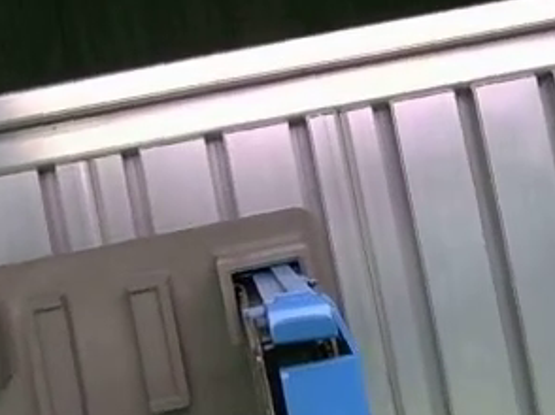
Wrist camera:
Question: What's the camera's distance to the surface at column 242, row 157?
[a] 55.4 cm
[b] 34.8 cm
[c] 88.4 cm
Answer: b

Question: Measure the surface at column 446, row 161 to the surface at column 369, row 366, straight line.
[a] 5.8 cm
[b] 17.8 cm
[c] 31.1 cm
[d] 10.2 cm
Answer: d

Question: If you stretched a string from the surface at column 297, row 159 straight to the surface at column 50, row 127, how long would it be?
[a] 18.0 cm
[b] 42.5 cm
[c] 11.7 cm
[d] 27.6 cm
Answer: c

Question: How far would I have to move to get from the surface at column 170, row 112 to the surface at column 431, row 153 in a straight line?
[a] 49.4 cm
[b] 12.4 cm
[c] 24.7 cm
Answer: b

